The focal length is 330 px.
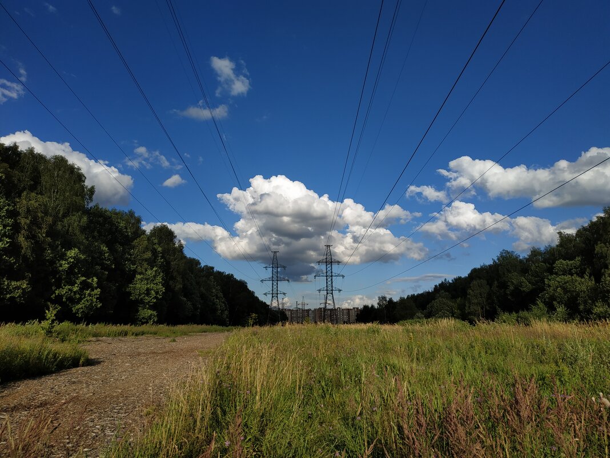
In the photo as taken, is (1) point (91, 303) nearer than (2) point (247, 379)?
No

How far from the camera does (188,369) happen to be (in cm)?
789

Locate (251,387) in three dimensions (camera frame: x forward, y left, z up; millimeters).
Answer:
(4660, 755, -2213)

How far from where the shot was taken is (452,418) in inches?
98.7

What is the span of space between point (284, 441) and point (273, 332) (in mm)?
12326

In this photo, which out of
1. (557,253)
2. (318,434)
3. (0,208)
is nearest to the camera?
(318,434)

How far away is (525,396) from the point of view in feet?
9.04

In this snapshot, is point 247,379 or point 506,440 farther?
point 247,379

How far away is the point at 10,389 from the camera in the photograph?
575cm

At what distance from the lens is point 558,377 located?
578 cm

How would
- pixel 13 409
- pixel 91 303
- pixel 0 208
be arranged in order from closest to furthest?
pixel 13 409 < pixel 0 208 < pixel 91 303

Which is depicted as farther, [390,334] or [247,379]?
[390,334]

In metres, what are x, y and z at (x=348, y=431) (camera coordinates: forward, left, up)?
(3.44, -0.44, -2.09)

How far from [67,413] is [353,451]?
3868 mm

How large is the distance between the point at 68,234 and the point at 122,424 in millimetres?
32468

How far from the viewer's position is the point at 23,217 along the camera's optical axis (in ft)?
80.2

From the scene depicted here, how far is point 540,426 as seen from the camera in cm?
317

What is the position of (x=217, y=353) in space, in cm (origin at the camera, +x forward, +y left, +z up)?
(852, 224, -317)

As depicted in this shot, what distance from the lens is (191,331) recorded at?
25.6 m

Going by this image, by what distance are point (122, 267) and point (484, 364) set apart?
4247 cm

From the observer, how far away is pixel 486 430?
2658mm

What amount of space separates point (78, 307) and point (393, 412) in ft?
105

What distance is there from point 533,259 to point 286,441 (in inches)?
3416
